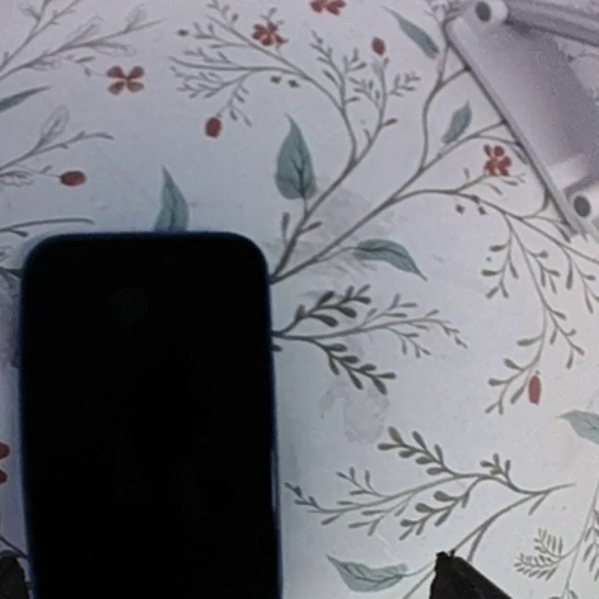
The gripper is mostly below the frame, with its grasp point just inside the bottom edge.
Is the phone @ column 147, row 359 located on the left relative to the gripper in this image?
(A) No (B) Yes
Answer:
B
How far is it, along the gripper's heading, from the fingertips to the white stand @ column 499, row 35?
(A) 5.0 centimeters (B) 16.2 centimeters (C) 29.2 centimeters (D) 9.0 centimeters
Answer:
B
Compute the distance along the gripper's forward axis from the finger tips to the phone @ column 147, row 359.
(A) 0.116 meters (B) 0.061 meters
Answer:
B
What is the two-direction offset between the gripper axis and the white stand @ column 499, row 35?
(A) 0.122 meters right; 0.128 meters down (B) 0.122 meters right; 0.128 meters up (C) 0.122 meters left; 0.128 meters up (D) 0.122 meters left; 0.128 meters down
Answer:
B
